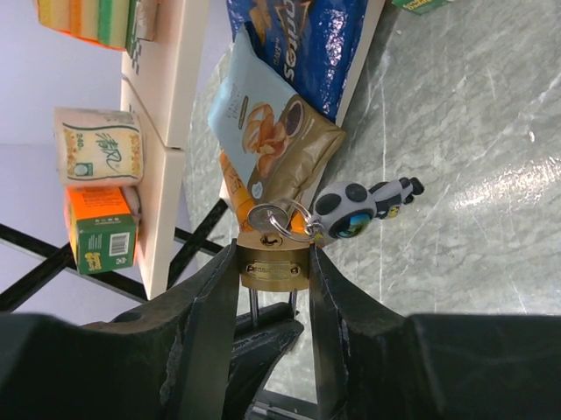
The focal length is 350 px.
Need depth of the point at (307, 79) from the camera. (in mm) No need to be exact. 435
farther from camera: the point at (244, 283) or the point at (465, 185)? point at (465, 185)
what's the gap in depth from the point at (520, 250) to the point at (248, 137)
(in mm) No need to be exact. 237
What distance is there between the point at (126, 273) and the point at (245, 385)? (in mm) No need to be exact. 414
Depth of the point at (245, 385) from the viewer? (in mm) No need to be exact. 188
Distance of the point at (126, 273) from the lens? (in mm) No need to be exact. 535
